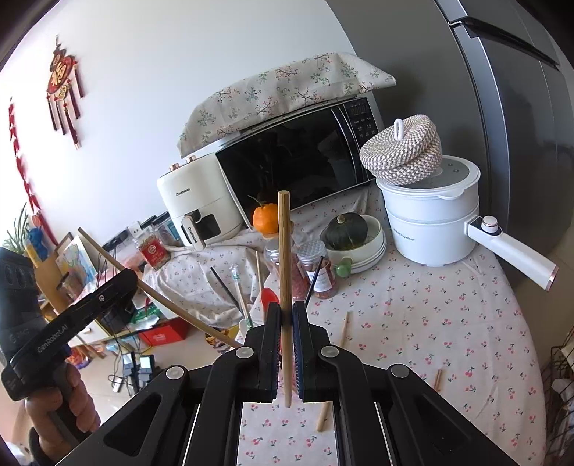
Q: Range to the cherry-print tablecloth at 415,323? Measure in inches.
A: About 12.8 inches.
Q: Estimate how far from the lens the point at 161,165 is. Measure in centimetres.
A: About 86.3 centimetres.
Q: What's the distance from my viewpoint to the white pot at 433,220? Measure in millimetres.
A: About 348 millimetres.
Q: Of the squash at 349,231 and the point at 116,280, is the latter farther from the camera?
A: No.
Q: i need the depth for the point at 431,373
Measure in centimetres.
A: About 23.5 centimetres.
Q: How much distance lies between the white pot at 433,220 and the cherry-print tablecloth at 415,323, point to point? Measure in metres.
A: About 0.186 metres.
